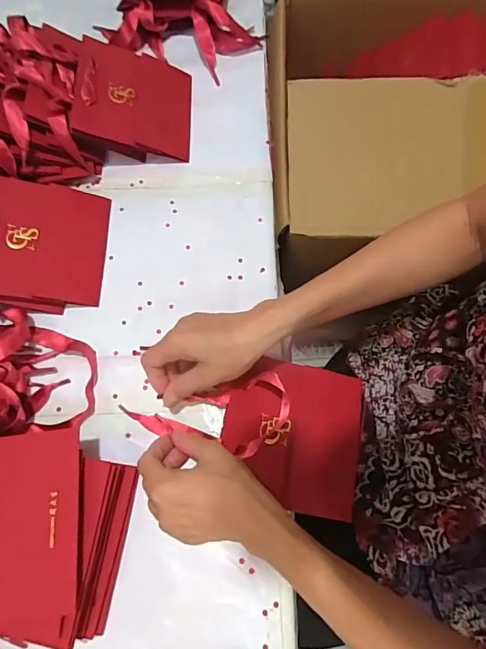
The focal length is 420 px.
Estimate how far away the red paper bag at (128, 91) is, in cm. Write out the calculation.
Opposite edges: (85, 37), (187, 161)
Physical size: about 19.9 cm
Apparent size = sqrt((187 - 85)^2 + (161 - 37)^2) = 161 px
Distance = focal length * physical size / apparent size = 420 * 19.9 / 161 = 51.9 cm
